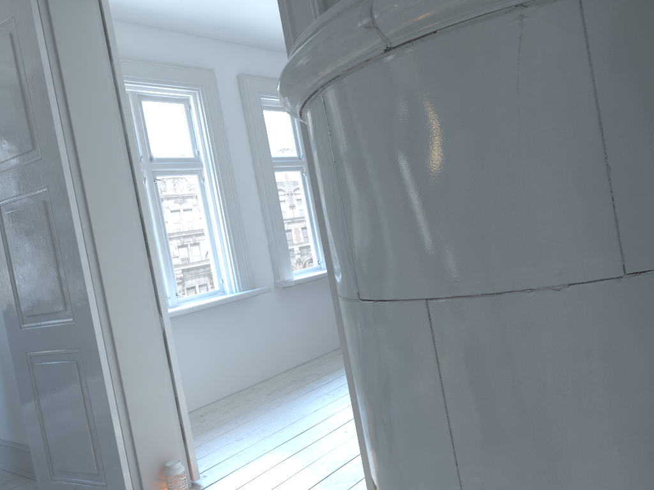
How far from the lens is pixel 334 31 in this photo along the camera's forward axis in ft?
2.33

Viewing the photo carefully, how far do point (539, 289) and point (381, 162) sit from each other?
0.25m

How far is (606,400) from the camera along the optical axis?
63cm

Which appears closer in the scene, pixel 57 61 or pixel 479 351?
pixel 479 351

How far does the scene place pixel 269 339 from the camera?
15.4ft

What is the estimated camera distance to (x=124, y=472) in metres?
2.43

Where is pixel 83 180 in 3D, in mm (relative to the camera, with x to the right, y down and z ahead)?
(-1051, -324, 2442)

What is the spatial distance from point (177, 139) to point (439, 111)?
3.95 meters

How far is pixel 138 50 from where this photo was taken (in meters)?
4.08

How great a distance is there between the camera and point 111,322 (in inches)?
96.9

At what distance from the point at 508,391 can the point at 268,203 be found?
13.8 ft

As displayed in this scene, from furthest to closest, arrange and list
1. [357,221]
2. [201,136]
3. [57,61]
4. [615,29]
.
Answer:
1. [201,136]
2. [57,61]
3. [357,221]
4. [615,29]

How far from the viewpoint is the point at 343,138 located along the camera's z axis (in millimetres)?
793

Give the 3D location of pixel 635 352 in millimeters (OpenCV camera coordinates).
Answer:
(341, 107, 626)

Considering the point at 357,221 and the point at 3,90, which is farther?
the point at 3,90

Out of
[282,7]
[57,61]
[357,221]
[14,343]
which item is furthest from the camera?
[14,343]

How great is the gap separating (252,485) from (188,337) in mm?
1721

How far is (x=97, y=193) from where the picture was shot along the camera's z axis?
248 centimetres

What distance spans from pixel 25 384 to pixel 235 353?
1.86 m

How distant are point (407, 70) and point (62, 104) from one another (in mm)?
2169

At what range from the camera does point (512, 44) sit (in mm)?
632

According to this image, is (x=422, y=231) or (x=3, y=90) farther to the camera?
(x=3, y=90)

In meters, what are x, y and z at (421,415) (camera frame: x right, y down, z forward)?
(0.13, 0.21, 0.76)
